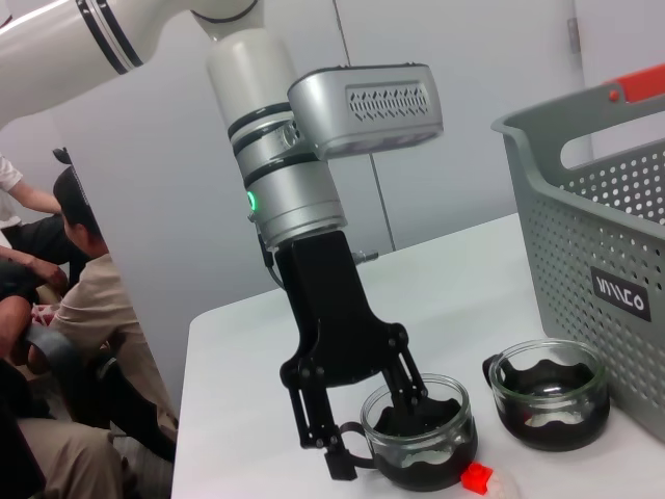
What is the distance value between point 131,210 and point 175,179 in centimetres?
7.5

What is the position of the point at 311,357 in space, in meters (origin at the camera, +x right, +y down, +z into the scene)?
(-0.017, 0.065, 0.389)

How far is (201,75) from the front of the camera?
82.9 centimetres

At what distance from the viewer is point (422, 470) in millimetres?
410

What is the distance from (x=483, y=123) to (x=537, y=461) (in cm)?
55.7

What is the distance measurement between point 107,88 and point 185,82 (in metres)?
0.099

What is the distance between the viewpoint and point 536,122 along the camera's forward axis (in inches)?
20.93

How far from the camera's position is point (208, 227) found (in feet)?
2.925

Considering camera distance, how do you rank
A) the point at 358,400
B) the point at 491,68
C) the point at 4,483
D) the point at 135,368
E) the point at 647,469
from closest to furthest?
the point at 647,469 < the point at 358,400 < the point at 4,483 < the point at 491,68 < the point at 135,368

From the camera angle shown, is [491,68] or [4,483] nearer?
[4,483]

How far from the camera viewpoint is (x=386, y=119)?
0.391m

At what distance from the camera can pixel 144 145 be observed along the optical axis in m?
0.851

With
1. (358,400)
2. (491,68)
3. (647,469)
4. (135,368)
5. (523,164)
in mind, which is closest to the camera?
(647,469)

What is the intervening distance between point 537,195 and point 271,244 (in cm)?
20.3

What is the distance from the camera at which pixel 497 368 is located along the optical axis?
0.457 metres

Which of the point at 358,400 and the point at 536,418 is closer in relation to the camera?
the point at 536,418

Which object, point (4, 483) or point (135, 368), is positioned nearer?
point (4, 483)

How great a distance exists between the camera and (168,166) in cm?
86.1

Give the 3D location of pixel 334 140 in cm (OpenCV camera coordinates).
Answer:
(-0.3, -6.7, 37.6)

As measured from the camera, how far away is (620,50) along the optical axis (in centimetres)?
76.1

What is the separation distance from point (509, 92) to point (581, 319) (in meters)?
0.487

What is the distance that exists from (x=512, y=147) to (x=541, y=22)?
442mm

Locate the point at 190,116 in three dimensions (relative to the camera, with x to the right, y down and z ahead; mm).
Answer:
(-198, -181, 844)
